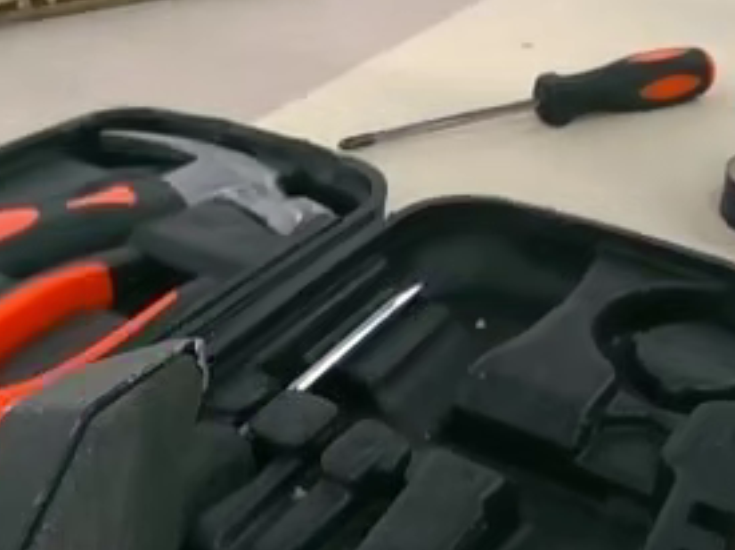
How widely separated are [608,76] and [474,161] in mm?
85

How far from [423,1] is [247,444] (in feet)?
1.446

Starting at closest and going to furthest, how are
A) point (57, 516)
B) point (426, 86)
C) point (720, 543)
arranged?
point (57, 516)
point (720, 543)
point (426, 86)

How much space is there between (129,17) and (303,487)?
438mm

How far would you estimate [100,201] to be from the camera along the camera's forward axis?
1.169ft

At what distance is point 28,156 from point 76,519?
1.121ft

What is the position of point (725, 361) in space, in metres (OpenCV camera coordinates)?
(0.099, 0.024, 0.286)

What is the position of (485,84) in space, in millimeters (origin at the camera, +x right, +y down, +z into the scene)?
(57, -92, 519)

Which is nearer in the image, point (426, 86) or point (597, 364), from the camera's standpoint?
point (597, 364)

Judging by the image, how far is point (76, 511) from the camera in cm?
7.3

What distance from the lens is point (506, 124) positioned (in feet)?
1.561

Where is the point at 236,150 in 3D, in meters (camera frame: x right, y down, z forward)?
(-0.047, -0.045, 0.398)

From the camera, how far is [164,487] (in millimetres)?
94

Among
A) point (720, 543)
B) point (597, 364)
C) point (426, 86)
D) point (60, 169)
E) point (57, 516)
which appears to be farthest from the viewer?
point (426, 86)

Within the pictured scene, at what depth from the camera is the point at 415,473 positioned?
0.242 meters

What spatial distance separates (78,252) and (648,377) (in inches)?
6.92

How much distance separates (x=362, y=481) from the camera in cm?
24.3

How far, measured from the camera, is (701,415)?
25.5cm

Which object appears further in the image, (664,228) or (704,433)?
(664,228)

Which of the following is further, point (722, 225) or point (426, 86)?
point (426, 86)

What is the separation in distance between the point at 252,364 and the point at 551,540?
0.303 ft

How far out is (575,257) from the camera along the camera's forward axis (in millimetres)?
330

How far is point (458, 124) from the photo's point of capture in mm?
472
